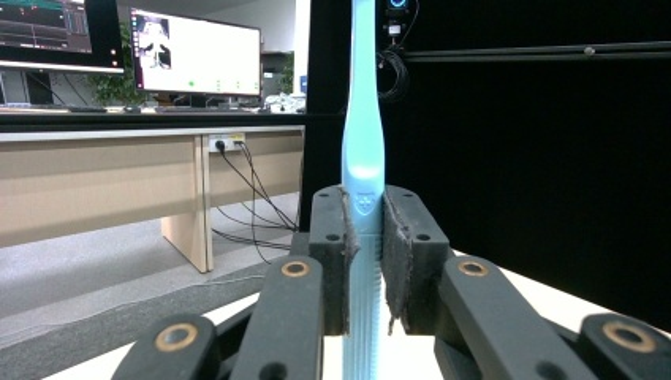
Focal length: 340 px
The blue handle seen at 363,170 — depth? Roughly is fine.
10 centimeters

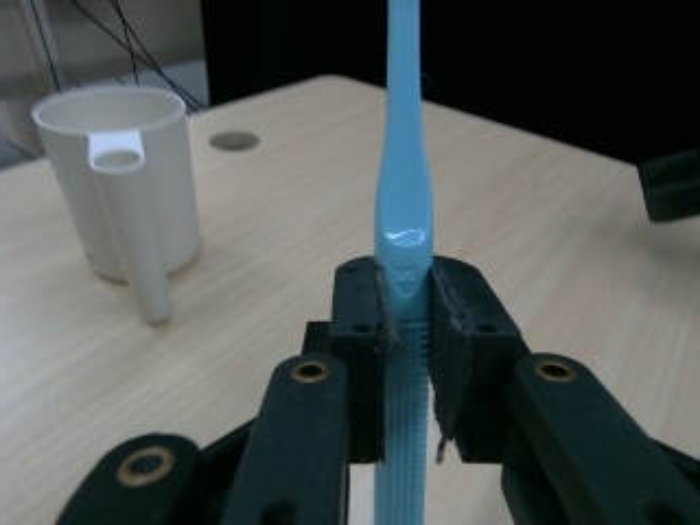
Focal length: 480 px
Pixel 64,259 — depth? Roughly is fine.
31 centimeters

